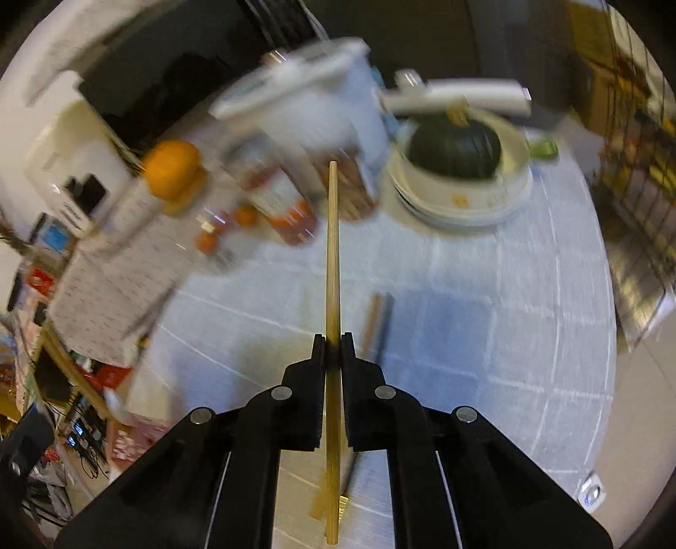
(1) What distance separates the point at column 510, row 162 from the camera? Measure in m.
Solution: 0.192 m
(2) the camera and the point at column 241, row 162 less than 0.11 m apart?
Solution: no
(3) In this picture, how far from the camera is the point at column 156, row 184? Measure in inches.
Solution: 9.7 in
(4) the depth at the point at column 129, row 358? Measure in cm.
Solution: 56.8 cm
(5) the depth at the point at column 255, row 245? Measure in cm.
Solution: 36.8 cm
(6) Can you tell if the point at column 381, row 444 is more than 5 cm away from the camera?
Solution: yes
